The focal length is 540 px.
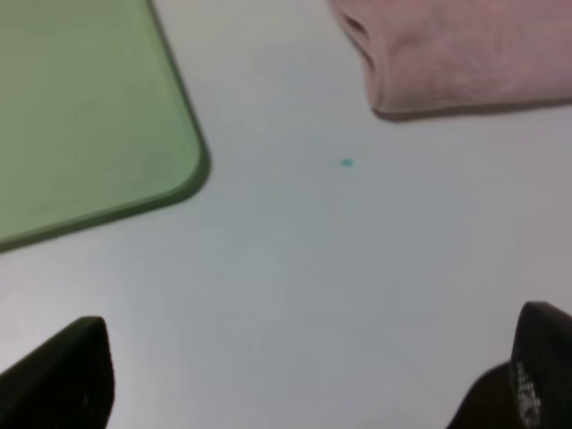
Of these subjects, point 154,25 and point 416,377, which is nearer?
point 416,377

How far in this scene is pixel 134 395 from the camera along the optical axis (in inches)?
13.00

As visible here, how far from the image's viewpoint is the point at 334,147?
1.308ft

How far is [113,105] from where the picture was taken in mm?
411

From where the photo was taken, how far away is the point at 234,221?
14.78 inches

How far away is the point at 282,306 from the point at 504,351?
0.458ft

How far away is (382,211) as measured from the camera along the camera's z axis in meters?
0.378

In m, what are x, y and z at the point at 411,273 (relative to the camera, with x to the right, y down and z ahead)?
(0.084, 0.040, 0.359)

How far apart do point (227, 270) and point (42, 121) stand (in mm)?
181

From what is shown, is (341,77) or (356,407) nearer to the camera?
(356,407)

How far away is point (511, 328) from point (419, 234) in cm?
8.1

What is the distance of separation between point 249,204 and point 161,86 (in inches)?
4.78

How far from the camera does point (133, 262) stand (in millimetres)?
364

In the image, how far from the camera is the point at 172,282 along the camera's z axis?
0.358 meters

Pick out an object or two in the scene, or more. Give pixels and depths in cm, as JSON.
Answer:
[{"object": "bare white table", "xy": [295, 267], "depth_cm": 36.2}]

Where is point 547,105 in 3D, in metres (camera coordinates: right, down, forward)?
(0.197, -0.080, 0.411)

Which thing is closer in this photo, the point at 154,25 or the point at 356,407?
the point at 356,407

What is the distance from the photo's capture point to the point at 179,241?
37.0 cm
